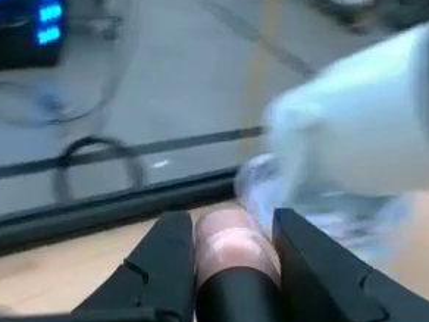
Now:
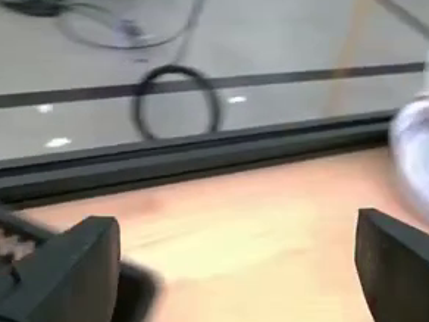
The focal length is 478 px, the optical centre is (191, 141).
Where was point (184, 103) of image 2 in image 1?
[106, 172]
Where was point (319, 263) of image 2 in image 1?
hidden
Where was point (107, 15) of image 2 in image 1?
[29, 92]
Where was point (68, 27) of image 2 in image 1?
out of view
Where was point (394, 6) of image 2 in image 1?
[301, 66]
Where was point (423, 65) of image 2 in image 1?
hidden
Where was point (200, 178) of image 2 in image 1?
[76, 238]
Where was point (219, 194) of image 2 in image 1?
[93, 250]
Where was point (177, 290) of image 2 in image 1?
out of view
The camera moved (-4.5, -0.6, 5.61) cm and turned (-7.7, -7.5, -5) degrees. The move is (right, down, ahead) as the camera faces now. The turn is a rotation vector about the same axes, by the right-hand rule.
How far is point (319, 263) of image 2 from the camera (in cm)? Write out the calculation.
Match in image 1: hidden, so can't triangulate
Estimated depth ≈ 26.2 cm
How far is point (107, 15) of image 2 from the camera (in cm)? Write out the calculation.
Match in image 1: (29, 92)
Lens distortion: small
Without the rotation = (29, 92) rotated by (7.7, 7.5, 5) degrees = (101, 17)
Disparity in x = 101 − 107 = -6 px, too small to triangulate
Estimated depth ≈ 207.3 cm
